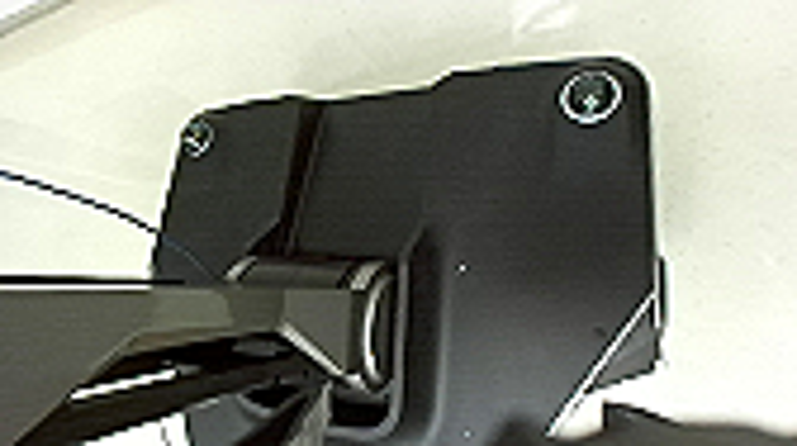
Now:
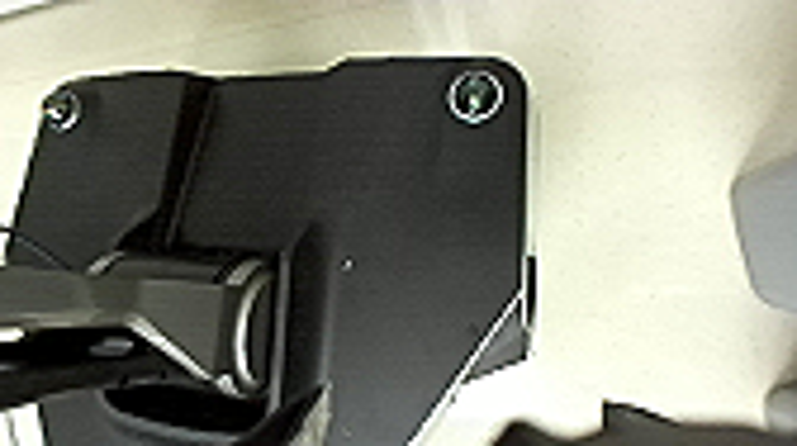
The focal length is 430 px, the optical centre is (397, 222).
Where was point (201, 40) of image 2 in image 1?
[305, 70]
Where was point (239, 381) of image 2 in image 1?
[367, 377]
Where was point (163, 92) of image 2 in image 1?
[282, 117]
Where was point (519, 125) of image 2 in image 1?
[640, 120]
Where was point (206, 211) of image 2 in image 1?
[322, 221]
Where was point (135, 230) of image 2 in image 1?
[263, 239]
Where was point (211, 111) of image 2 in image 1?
[323, 130]
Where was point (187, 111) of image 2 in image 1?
[304, 131]
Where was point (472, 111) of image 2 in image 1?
[587, 111]
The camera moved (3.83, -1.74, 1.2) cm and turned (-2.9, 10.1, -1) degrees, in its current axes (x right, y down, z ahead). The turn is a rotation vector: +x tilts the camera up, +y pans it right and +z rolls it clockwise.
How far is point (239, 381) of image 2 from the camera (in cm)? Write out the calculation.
In image 1: (367, 377)
Lens distortion: small
Without the rotation = (367, 377) rotated by (2.9, -10.1, 1) degrees = (288, 356)
Disparity in x = 288 - 239 = 49 px
Pixels from centre = 288 - 397 = -109 px
Depth = (focal length × move right - pixels from centre × move ahead) / disparity = (430 × 3.83 - (-109) × 1.2) / 49 = (1646.9 - (-130.8)) / 49 = 1777.7 / 49 = 36.3 cm
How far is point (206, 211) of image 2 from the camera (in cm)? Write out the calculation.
In image 1: (322, 221)
Lens distortion: small
Without the rotation = (322, 221) rotated by (2.9, -10.1, 1) degrees = (241, 197)
Disparity in x = 241 - 206 = 35 px
Pixels from centre = 241 - 397 = -156 px
Depth = (focal length × move right - pixels from centre × move ahead) / disparity = (430 × 3.83 - (-156) × 1.2) / 35 = (1646.9 - (-187.2)) / 35 = 1834.1 / 35 = 52.4 cm
